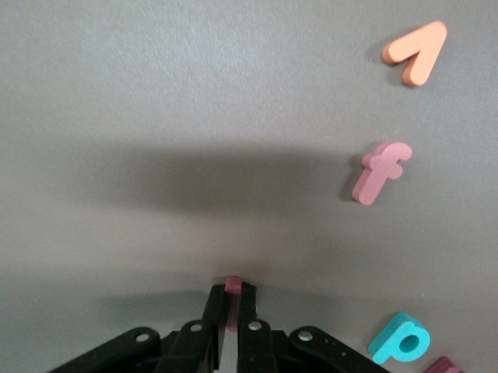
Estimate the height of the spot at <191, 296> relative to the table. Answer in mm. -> Its height is 0 mm.
